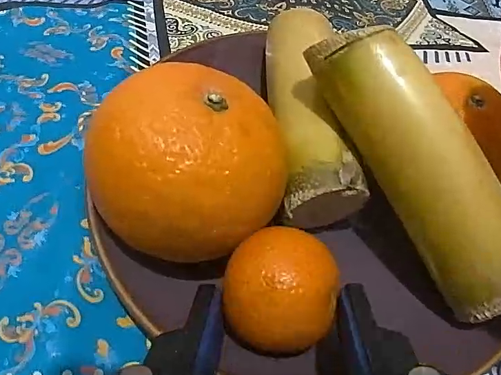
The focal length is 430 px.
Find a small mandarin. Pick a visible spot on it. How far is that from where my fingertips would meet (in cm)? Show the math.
Where the fingertips would meet: at (284, 300), depth ≈ 13.1 cm
Small mandarin: at (281, 289), depth ≈ 10.8 cm
Forward = object depth − fingertip depth = 10.8 − 13.1 = -2.3 cm
Right of the fingertips ≈ -0.1 cm
Down from the fingertips ≈ -0.9 cm
Straight-line distance = √(forward² + right² + down²) = √((-2.3)² + (-0.1)² + (-0.9)²) = 2.5 cm
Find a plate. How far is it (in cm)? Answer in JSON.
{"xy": [158, 289], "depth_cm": 12.8}
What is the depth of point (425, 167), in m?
0.130
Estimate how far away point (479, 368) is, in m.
0.123
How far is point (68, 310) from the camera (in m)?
0.120
